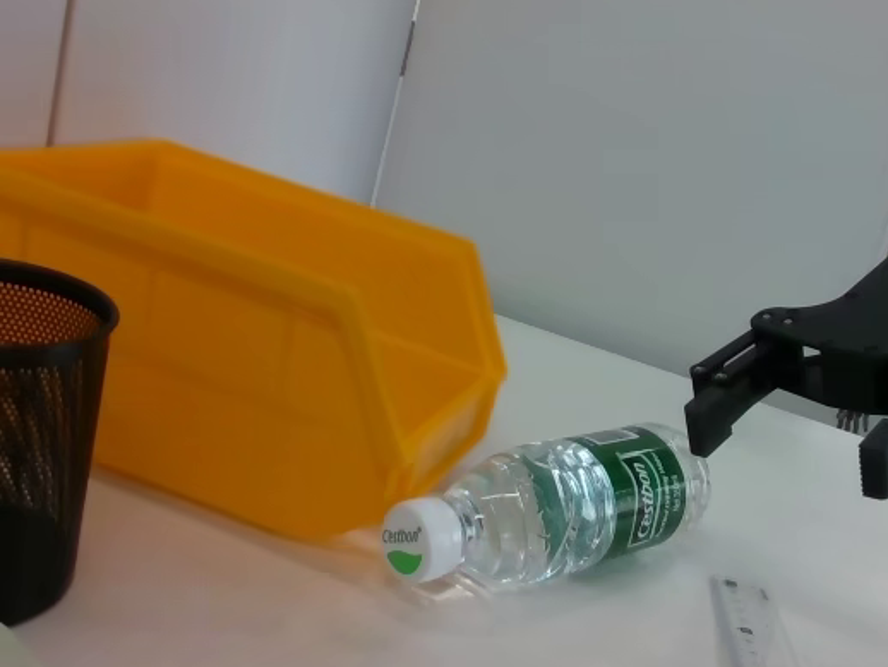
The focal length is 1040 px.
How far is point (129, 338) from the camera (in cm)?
43.6
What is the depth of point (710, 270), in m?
0.85
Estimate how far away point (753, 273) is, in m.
0.84
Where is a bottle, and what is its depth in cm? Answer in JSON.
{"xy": [552, 508], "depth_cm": 44.7}
